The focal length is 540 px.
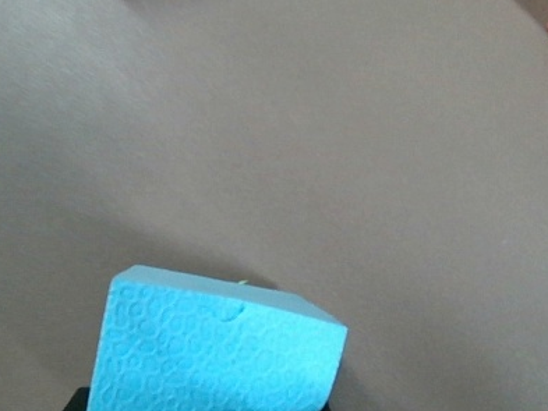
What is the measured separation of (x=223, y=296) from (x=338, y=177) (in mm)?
96

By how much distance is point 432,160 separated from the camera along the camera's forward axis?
0.218 meters

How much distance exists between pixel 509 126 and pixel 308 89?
8.2 cm

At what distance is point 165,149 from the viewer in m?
0.205

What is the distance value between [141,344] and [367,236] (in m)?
0.112

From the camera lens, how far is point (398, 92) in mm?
219

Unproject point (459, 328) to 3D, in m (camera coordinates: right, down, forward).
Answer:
(0.072, 0.048, 0.215)

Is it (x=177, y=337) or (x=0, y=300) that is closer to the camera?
(x=177, y=337)

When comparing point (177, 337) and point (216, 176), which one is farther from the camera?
point (216, 176)

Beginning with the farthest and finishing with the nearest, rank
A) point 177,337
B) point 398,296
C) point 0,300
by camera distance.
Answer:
point 398,296 → point 0,300 → point 177,337

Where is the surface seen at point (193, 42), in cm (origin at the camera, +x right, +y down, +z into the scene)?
(-3.1, -6.3, 20.9)

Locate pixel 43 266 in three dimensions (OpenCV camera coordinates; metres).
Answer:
(-0.086, 0.023, 0.195)

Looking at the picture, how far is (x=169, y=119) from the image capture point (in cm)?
20.6

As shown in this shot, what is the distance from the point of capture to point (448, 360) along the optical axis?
0.213 metres

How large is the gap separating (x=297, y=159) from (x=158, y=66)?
0.064 m

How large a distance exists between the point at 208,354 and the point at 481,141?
149 mm

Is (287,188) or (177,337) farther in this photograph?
(287,188)

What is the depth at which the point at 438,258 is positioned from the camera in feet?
0.708

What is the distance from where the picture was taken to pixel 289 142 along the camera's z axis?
211 millimetres

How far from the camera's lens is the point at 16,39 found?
7.89 inches

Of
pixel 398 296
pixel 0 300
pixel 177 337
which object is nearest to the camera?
pixel 177 337

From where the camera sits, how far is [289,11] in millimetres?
215

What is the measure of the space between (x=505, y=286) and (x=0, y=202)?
0.198 m
